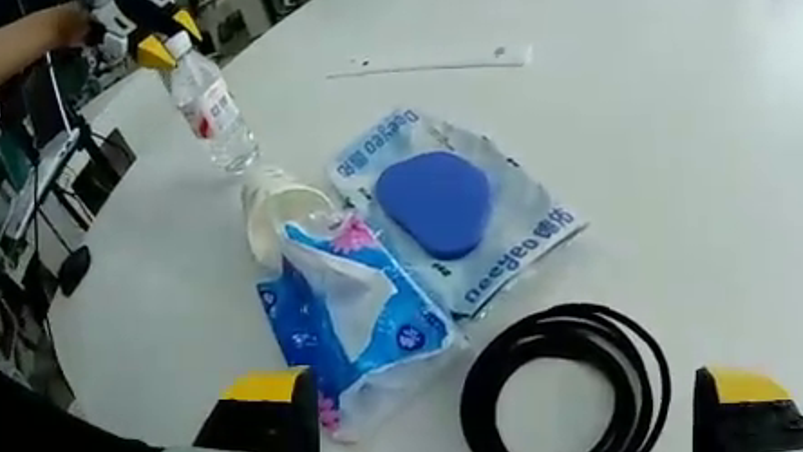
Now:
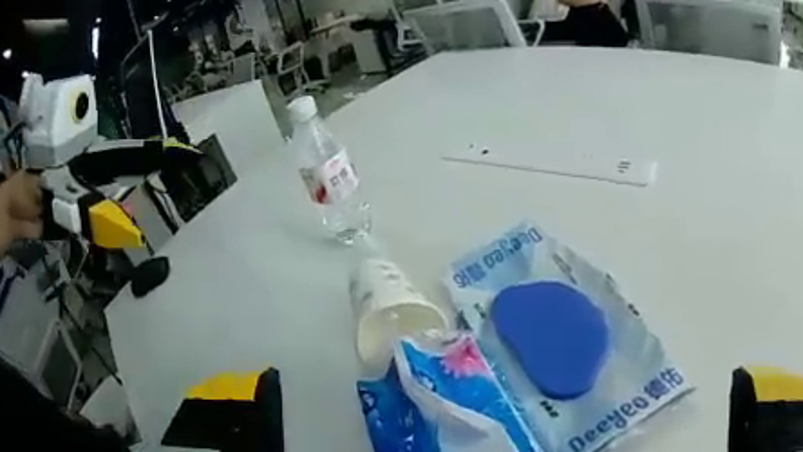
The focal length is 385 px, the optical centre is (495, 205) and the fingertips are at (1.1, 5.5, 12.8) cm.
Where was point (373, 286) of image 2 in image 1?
[258, 185]
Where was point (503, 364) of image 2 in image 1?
[392, 237]
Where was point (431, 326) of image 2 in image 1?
[316, 209]
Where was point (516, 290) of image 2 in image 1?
[397, 167]
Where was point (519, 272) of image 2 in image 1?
[399, 151]
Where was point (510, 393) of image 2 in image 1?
[400, 259]
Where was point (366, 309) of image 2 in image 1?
[253, 209]
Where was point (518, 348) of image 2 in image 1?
[404, 220]
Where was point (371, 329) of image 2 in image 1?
[261, 229]
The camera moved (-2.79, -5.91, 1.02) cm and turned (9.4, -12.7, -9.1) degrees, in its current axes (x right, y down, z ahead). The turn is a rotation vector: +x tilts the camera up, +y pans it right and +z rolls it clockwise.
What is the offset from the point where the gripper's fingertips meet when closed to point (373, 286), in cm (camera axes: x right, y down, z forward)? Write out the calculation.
Same point in image 1: (258, 185)
Lens distortion: too large to triangulate
Depth ≈ 29.4 cm
Right of the camera ≈ -9.9 cm
Down from the camera ≈ 6.5 cm
From the fingertips = (right, down, depth) - fingertips = (-9.9, 6.5, 29.4) - (1.1, 5.5, 12.8) = (-11.0, 1.0, 16.6) cm
Is that point where the fingertips would close? no
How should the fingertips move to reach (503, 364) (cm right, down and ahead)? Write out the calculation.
Same point in image 1: (392, 237)
Lens distortion: too large to triangulate
Depth ≈ 27.3 cm
Right of the camera ≈ 0.6 cm
Down from the camera ≈ 12.0 cm
From the fingertips = (right, down, depth) - fingertips = (0.6, 12.0, 27.3) - (1.1, 5.5, 12.8) = (-0.5, 6.5, 14.5) cm
Is that point where the fingertips would close? no
